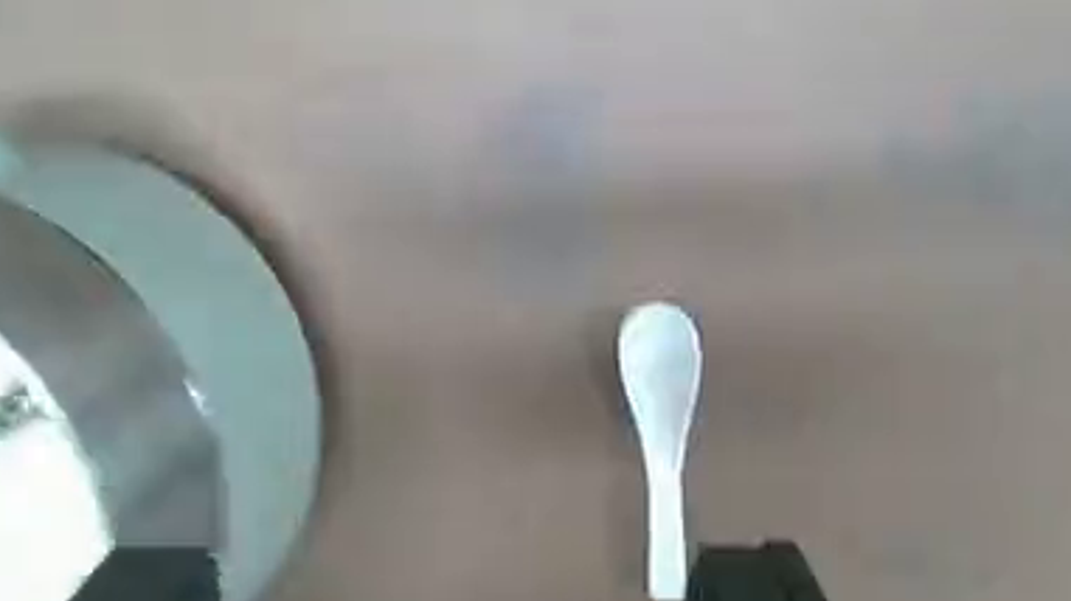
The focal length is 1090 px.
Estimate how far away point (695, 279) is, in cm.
48.9
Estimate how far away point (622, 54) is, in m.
0.478
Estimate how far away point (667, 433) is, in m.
0.490
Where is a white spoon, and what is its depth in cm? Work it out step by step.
Pixel: (656, 341)
Edge pixels: (660, 304), (660, 599)
Size in the image = 599 - 304 = 295 px
Actual size ≈ 14.0 cm
Depth = focal length · actual size / size in the image = 1090 · 14.0 / 295 = 51.7 cm
